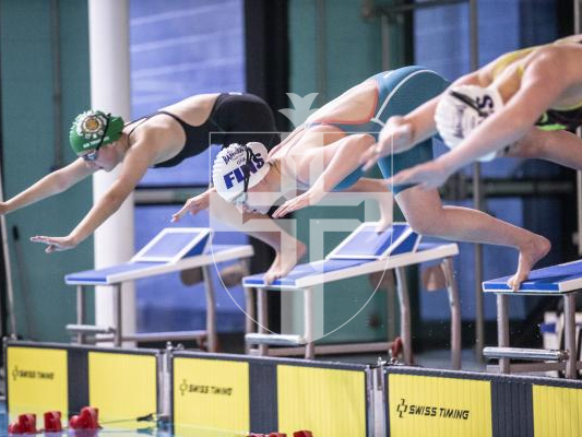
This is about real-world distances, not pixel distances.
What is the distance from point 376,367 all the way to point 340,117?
1.84 meters

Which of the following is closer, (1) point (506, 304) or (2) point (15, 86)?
(1) point (506, 304)

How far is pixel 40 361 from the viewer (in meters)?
15.8

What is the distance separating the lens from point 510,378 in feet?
32.5

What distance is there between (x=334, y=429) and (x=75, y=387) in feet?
12.7

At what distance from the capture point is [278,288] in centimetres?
1309

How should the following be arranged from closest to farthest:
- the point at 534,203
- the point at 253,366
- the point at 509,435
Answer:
1. the point at 509,435
2. the point at 253,366
3. the point at 534,203

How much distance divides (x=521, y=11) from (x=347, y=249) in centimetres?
548

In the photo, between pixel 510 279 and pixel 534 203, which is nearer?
pixel 510 279

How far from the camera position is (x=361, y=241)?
1373 cm

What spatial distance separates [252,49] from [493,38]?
2636mm

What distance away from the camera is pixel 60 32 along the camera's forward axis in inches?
836

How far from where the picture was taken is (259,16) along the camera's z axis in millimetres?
20486

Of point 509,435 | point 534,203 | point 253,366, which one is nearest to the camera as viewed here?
point 509,435

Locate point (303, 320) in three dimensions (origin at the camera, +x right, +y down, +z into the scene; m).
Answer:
(0.08, 0.72, 16.52)

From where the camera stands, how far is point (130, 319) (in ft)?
59.4

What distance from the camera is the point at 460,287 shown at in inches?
743

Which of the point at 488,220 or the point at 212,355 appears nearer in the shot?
the point at 488,220

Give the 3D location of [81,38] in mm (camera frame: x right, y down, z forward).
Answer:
(-1890, -1619, 21180)

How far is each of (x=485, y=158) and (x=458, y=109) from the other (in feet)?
0.75

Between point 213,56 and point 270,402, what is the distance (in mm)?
8677

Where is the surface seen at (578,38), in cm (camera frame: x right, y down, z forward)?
(94, -58, 764)

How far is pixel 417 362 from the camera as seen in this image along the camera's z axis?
1842 cm
